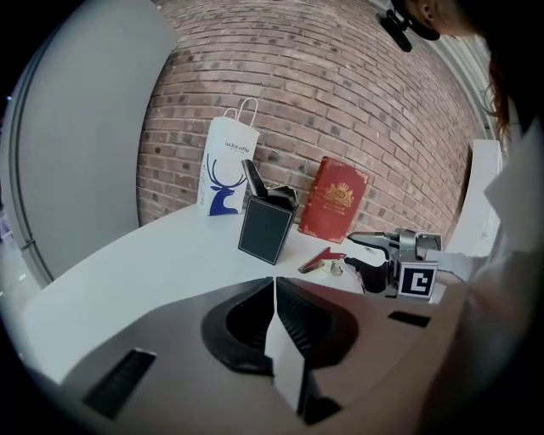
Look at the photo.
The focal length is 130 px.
The white paper bag @ (227, 166) and the spot at (331, 217): how much farther off is the second one?
By about 8.5 centimetres.

Estimate the real-world distance between the spot at (262, 145) and the white paper bag @ (227, 166).
It comes to 18.0 centimetres.

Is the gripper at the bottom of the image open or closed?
It appears slightly open.

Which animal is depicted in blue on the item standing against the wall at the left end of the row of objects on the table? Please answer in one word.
Deer

State how much farther from the camera the spot at (330, 110) is than the spot at (238, 277).
My estimate is 18.4 centimetres.

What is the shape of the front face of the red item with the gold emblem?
The front face of the red item is rectangular.

